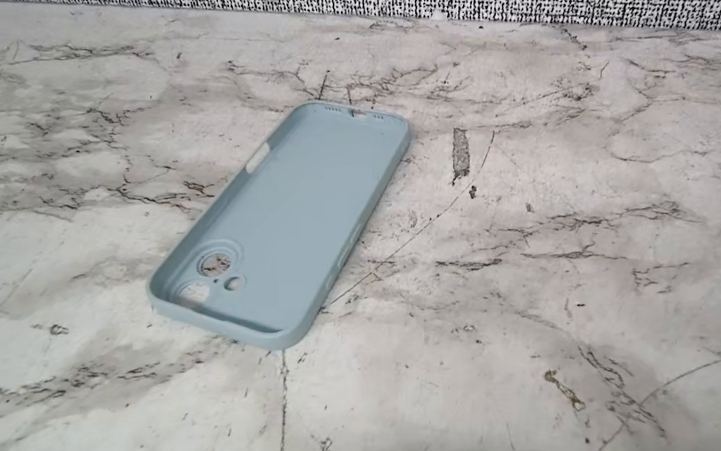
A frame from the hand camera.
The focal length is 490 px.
Comparing how far pixel [550, 260] and the pale blue silicone phone case located at [287, 220] are from the camera, the farther is the pale blue silicone phone case located at [287, 220].
The range from the camera to pixel [435, 319] is 8 inches.
Pixel [552, 101] sits 12 inches from the camera.
Pixel [90, 120] is at a depth of 14 inches.
The actual distance between pixel [552, 101] and pixel [297, 232] is close to 7 inches.
The straight-line distance between the pale blue silicone phone case located at [287, 220] and pixel [618, 159] is 7 inches.
The camera sees pixel [297, 232] at a depth of 10 inches.
